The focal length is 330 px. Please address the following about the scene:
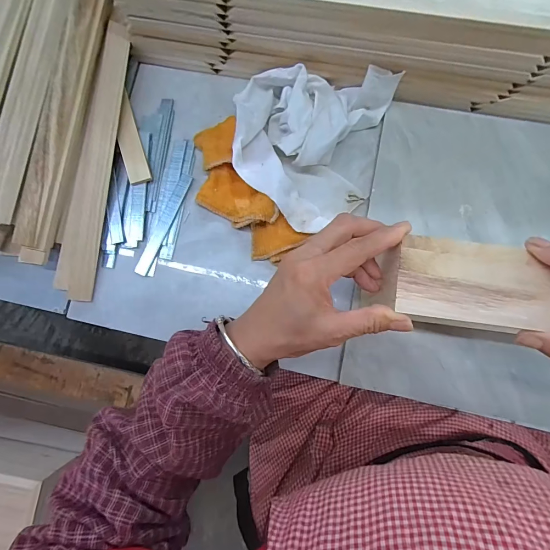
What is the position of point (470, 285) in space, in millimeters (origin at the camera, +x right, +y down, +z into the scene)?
(137, 7, 236)

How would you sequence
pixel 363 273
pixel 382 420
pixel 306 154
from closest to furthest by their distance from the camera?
pixel 363 273 < pixel 306 154 < pixel 382 420

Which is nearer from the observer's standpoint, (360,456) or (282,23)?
(282,23)

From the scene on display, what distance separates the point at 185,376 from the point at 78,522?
109mm

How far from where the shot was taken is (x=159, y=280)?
0.343 metres

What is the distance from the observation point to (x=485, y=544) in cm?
16.0

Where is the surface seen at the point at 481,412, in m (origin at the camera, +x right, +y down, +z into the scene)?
(0.200, 0.133, 0.325)

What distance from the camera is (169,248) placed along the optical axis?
347 millimetres

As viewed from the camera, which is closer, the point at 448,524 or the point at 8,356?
the point at 448,524

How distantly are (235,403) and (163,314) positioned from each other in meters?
0.145

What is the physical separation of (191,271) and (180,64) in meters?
0.229

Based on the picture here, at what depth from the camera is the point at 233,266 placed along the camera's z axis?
348 millimetres

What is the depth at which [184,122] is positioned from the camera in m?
0.363

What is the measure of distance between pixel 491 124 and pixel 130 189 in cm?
38.6

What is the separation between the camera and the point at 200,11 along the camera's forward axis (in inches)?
11.28

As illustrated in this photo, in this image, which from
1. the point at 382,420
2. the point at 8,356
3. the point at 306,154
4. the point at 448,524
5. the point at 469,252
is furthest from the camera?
the point at 8,356

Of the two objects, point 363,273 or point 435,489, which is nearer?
point 435,489

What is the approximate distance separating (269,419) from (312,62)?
1.294 ft

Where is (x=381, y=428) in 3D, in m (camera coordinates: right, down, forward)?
(0.113, 0.164, 0.355)

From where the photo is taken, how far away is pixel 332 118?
1.048 feet

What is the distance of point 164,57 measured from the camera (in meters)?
0.358

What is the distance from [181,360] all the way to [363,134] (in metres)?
0.297

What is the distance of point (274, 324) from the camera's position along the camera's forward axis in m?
0.231
